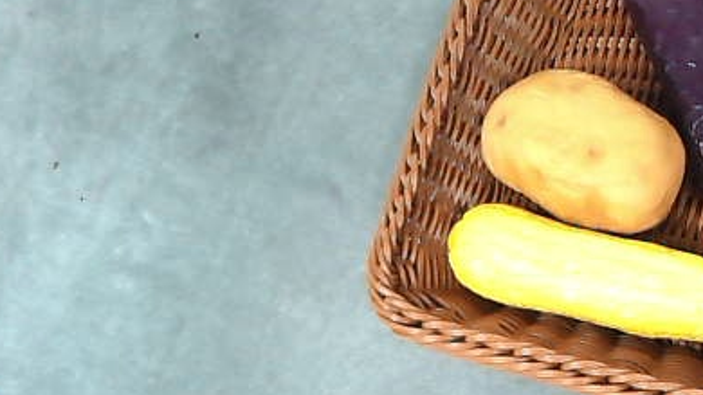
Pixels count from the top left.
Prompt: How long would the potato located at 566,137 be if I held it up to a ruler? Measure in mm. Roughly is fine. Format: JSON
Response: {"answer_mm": 85}

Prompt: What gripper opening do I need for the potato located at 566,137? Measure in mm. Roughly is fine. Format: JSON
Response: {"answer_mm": 54}

